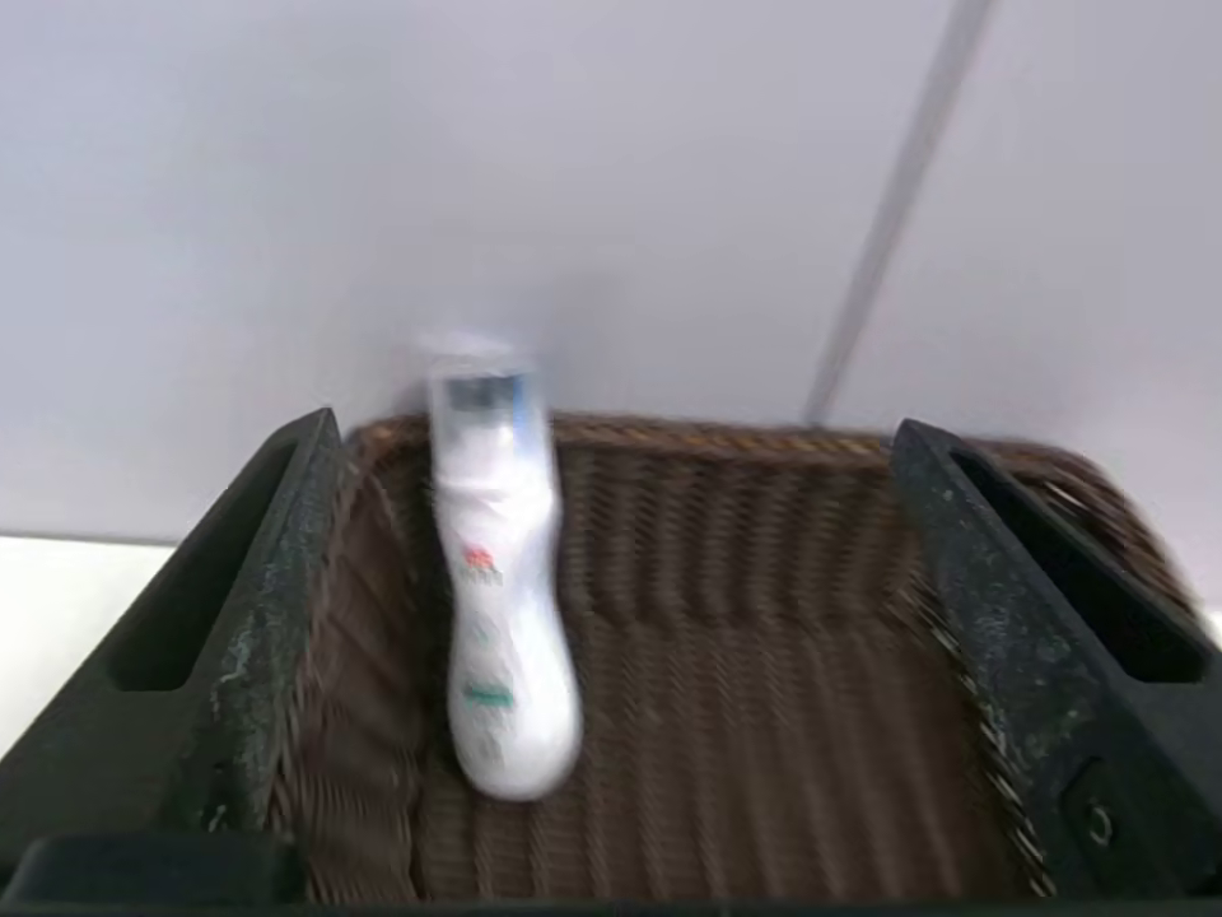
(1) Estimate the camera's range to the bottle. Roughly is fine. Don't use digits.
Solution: two hundred eighty-seven millimetres
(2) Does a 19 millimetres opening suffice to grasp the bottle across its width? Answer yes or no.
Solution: no
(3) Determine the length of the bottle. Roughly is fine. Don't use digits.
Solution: one hundred seventy-three millimetres
